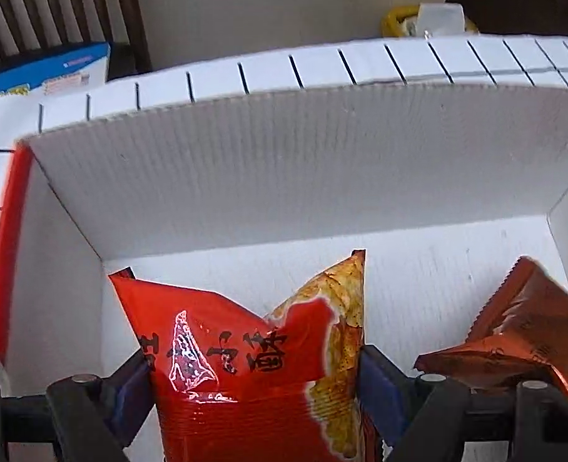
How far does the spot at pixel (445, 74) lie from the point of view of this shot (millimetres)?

I'd estimate 328 mm.

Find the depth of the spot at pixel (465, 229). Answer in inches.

Its depth is about 10.2 in.

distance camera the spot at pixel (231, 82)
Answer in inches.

12.5 in from the camera.

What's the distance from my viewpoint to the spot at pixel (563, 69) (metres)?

It's roughly 0.341 m from the lens.

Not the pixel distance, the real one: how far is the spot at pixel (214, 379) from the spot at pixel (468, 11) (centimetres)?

Best guess: 192.4 cm.

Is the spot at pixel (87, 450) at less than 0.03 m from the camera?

Nope.

